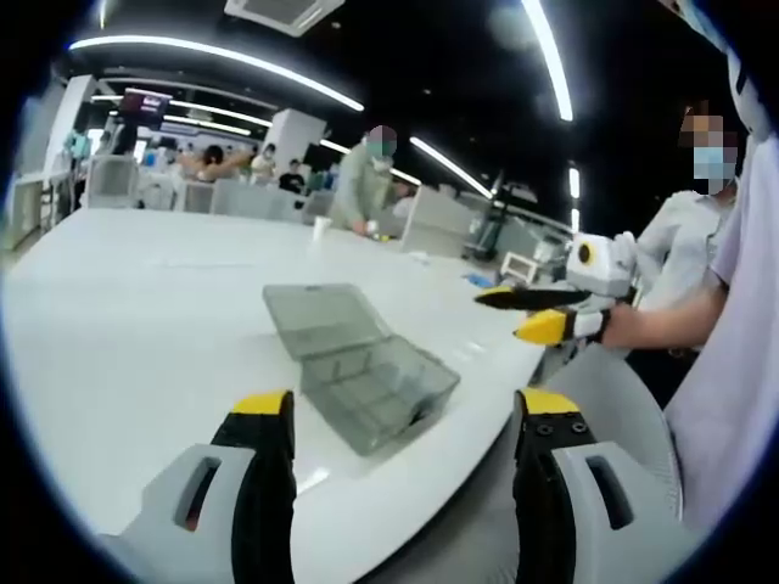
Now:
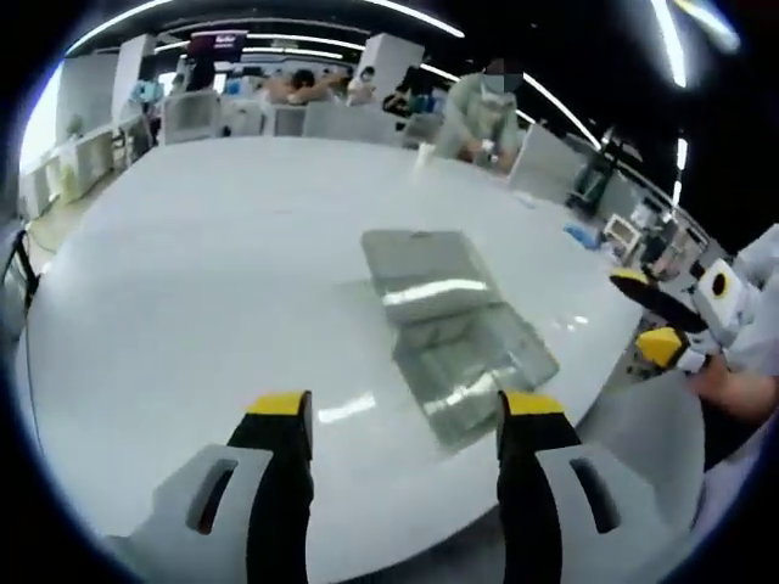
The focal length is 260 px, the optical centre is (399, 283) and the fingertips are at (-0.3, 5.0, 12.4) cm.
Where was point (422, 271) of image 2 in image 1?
[319, 317]
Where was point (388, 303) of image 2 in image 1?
[290, 343]
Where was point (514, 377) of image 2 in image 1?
[418, 395]
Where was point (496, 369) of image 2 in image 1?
[399, 391]
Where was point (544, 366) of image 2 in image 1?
[446, 380]
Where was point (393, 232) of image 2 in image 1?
[292, 287]
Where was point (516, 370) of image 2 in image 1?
[420, 389]
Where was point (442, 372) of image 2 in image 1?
[349, 400]
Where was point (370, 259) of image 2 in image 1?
[271, 308]
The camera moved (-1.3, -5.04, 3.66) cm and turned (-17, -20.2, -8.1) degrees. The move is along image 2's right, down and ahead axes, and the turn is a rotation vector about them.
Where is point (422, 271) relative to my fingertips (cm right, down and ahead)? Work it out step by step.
Match in image 1: (319, 317)
Lens distortion: small
Corrected for the turn = (319, 317) rotated by (17, 20.2, 8.1) degrees = (415, 234)
Shift in y = 234 − 271 = -37 px
Pixels from centre = 234 − 283 = -49 px
Depth = (focal length × move down − pixels from centre × move ahead) / shift = (260 × (-5.04) − (-49) × 3.66) / (-37) = (-1310.4 − (-179.34)) / (-37) = -1131.06 / (-37) = 30.6 cm
Right of the camera = (x − centre x) × depth / focal length = (422 − 399) × 30.6 / 260 = 2.7 cm
Down from the camera = (y − centre y) × depth / focal length = (271 − 283) × 30.6 / 260 = -1.4 cm
Offset = (right, down, depth) − fingertips = (2.7, -1.4, 30.6) − (-0.3, 5.0, 12.4) = (3.0, -6.4, 18.2) cm
Is that point where the fingertips would close? no
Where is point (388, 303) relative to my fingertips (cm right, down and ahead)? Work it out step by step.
Match in image 1: (290, 343)
Lens distortion: too large to triangulate
Depth ≈ 26.3 cm
Right of the camera = (x − centre x) × depth / focal length = (388 − 399) × 26.3 / 260 = -1.1 cm
Down from the camera = (y − centre y) × depth / focal length = (303 − 283) × 26.3 / 260 = 2.0 cm
Offset = (right, down, depth) − fingertips = (-1.1, 2.0, 26.3) − (-0.3, 5.0, 12.4) = (-0.8, -3.0, 13.9) cm
Is that point where the fingertips would close? no
